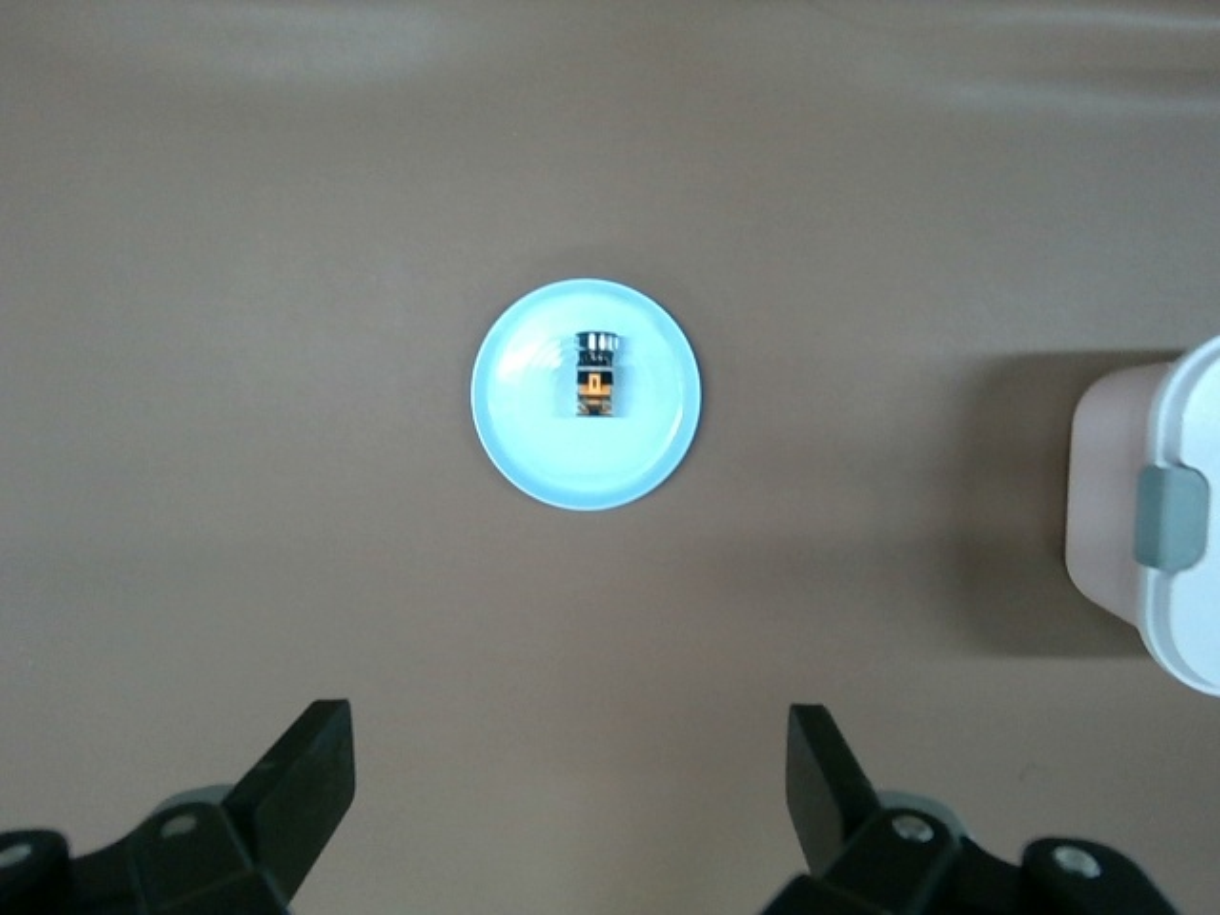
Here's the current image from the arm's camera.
Side to side, the width of the blue plate is about 18.7 cm.
